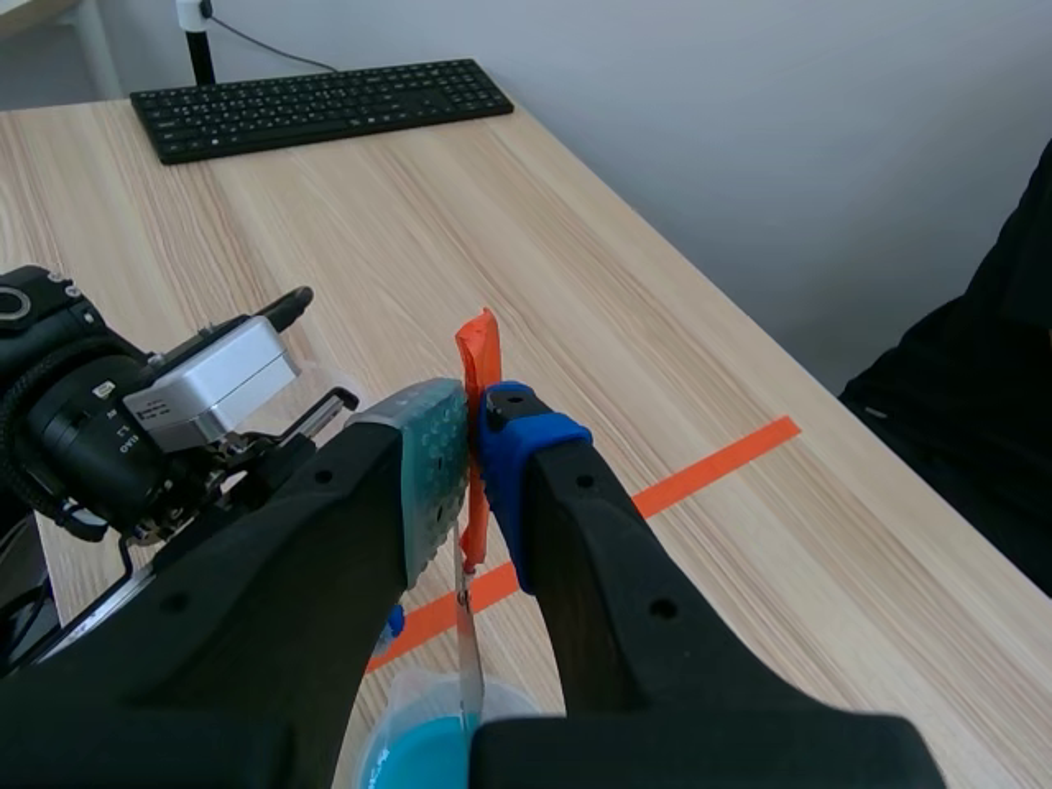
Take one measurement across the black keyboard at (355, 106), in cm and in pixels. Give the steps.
Physical size ~ 40.7 cm
Edges: (146, 128), (501, 92)
Size in the image = sqrt((501 - 146)**2 + (128 - 92)**2) = 357 px
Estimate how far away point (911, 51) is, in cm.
76.6
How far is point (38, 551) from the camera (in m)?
0.391
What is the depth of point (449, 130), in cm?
75.9
